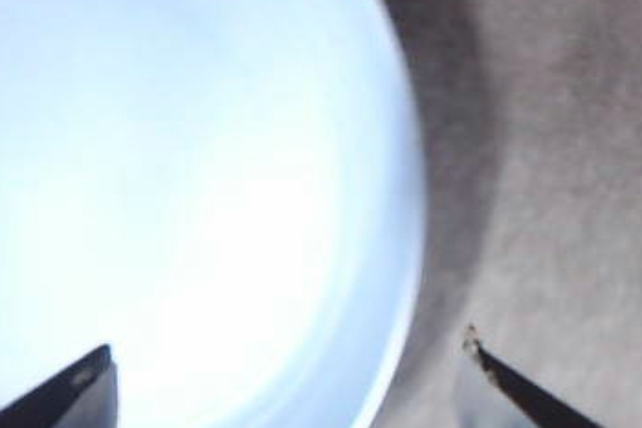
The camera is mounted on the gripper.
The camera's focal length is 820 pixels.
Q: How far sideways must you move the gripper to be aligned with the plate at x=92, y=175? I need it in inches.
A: 2.2 to the left
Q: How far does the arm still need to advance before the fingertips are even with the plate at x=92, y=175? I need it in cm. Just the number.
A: 11.7
